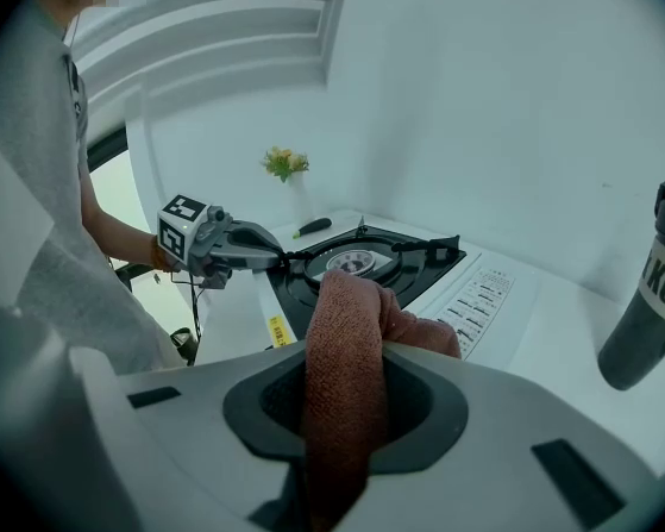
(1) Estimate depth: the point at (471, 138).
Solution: It's 10.7 inches away.
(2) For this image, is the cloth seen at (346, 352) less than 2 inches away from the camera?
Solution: No.
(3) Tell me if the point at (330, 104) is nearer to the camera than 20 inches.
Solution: No.
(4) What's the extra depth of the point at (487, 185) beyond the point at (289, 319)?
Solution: The gap is 4.4 inches.
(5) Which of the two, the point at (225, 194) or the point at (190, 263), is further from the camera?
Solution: The point at (225, 194), it's more distant.
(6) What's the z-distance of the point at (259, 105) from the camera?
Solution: It's 25.9 inches away.
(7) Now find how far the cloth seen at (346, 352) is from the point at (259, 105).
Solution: The distance is about 41.9 inches.
